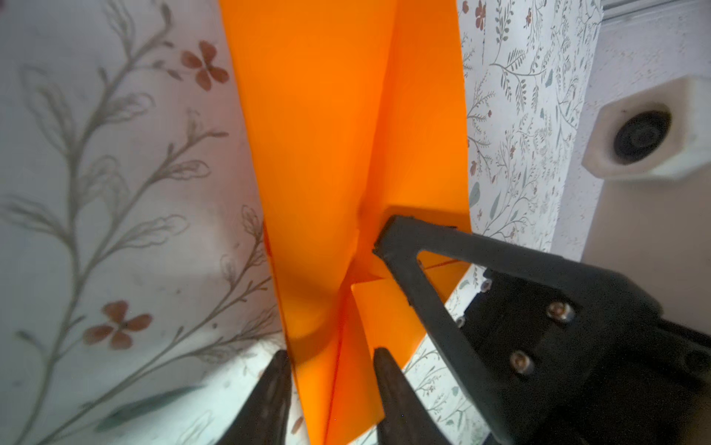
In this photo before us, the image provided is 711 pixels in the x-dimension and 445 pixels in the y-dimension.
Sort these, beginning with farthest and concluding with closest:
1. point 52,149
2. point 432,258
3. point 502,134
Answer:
point 502,134, point 432,258, point 52,149

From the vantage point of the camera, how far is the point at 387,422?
0.075 metres

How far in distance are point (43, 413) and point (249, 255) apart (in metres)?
0.064

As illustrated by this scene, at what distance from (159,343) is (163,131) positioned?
2.44 inches

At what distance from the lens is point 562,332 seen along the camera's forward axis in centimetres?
8.3

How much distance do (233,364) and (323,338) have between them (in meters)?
0.038

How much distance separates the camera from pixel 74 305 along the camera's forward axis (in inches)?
2.57

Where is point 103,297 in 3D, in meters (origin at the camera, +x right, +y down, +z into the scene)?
(-0.064, 0.020, 0.069)

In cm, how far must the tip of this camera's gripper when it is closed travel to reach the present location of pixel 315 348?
2.1

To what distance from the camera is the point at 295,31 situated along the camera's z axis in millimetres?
79

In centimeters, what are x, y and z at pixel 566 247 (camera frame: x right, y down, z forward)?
(51.5, 5.7, 54.9)

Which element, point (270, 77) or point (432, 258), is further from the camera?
point (432, 258)

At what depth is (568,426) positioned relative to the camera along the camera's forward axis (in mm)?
78

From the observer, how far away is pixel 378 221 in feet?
0.347

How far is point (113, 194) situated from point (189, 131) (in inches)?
1.00

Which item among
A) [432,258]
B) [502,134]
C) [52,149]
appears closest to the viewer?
[52,149]

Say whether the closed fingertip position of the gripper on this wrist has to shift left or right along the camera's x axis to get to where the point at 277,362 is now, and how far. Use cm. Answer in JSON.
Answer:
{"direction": "left", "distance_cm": 1.8}

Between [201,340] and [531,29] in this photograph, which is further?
[531,29]

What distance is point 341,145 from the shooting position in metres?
0.094

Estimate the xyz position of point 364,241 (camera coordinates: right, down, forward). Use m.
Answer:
(0.013, 0.009, 0.113)

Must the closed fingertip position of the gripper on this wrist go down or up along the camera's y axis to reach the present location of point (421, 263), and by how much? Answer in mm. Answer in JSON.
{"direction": "up", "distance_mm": 35}

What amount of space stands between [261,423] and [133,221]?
6.1 cm

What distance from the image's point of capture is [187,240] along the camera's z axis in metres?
0.080

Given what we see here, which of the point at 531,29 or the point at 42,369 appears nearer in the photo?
the point at 42,369

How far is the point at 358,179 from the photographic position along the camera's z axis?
0.104 metres

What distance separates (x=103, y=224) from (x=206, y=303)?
0.038 metres

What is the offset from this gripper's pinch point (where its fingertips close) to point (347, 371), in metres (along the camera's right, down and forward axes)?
(0.007, 0.018, 0.027)
